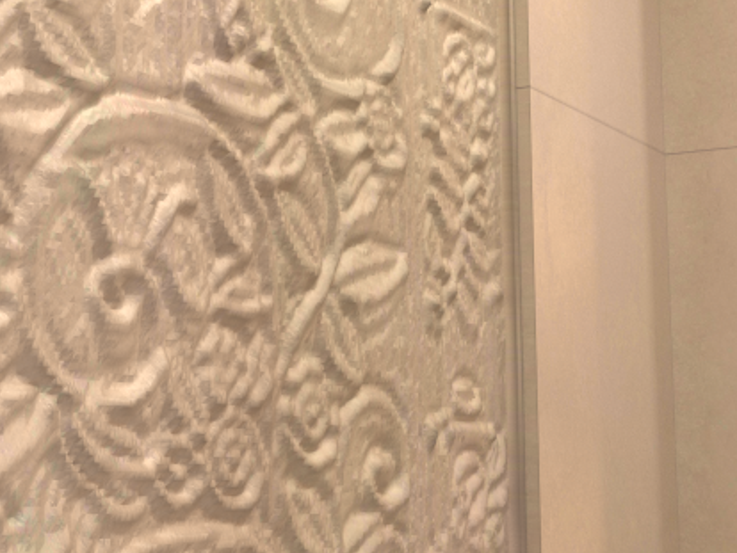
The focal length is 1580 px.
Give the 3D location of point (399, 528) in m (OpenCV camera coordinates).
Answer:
(0.03, 0.22, 1.40)

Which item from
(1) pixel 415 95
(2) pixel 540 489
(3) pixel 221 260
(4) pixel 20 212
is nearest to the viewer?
(4) pixel 20 212

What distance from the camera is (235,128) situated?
120 centimetres

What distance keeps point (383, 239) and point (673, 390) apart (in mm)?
700

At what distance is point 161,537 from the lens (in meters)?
1.08

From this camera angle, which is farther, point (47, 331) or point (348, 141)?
point (348, 141)

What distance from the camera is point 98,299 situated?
1.03 metres

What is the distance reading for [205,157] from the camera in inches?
45.7

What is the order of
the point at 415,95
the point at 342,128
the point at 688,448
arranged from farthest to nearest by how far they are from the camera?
the point at 688,448 → the point at 415,95 → the point at 342,128

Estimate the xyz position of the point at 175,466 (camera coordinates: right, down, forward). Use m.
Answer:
(-0.14, 0.13, 1.11)

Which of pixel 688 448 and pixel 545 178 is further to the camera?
pixel 688 448

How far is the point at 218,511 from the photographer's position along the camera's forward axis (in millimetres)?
1151

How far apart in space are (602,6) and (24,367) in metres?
1.07

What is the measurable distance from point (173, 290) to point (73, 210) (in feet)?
0.39

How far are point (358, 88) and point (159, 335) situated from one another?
37 cm

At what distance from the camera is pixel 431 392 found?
146 cm

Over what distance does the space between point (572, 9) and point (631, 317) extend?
36cm

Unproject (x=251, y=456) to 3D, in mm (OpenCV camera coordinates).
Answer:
(-88, 136, 1193)

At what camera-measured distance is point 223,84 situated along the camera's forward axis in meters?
1.19

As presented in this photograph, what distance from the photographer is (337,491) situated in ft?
4.26

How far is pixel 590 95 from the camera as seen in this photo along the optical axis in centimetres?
180

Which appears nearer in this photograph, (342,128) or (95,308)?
(95,308)

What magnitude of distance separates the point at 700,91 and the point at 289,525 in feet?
3.27
